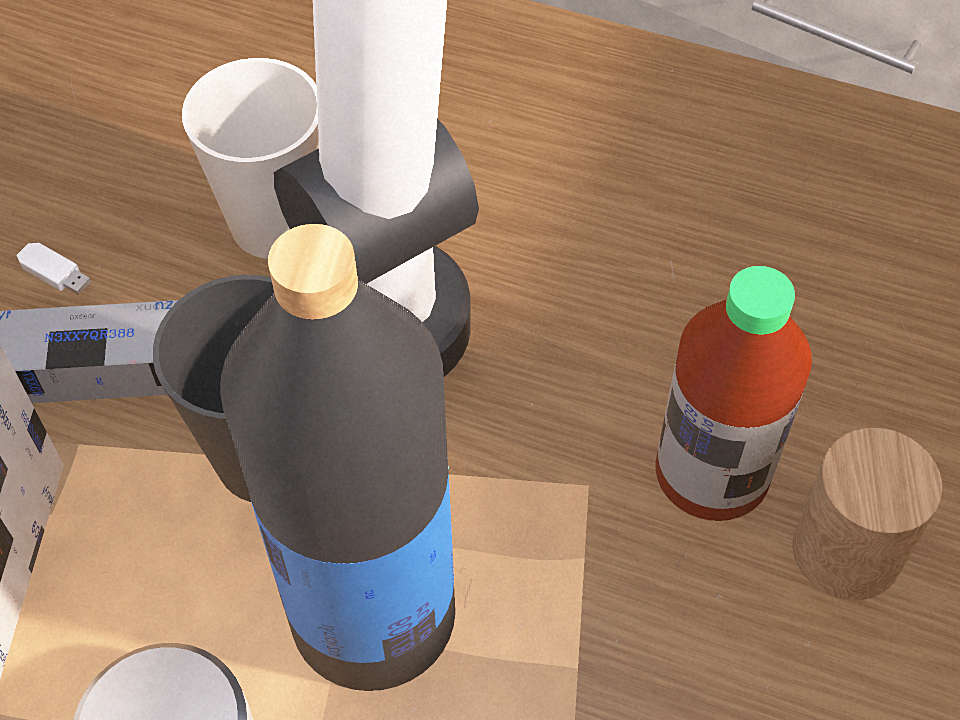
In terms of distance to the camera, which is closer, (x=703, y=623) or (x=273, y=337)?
(x=273, y=337)

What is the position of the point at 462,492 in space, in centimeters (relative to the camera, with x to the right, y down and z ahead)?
(-1.0, 7.4, 79.2)

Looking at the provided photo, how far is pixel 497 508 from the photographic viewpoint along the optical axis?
78.6 cm

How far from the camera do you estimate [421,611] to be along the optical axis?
2.204 feet

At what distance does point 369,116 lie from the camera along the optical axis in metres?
0.636

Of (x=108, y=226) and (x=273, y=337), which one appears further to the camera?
(x=108, y=226)

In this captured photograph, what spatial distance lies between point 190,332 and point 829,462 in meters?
0.334

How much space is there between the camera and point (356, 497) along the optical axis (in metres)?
0.552

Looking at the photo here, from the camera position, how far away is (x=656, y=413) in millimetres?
821

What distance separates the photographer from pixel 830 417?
0.819 meters

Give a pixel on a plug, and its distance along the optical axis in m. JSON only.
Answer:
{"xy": [52, 268], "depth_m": 0.869}

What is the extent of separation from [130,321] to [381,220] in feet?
0.616

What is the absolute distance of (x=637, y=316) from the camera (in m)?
0.858

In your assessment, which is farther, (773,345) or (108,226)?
(108,226)

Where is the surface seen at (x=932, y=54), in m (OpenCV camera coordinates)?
(0.412, -0.278, 1.289)

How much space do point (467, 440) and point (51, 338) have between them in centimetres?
24.4

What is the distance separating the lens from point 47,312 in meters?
0.817

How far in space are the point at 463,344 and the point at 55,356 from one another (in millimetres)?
232
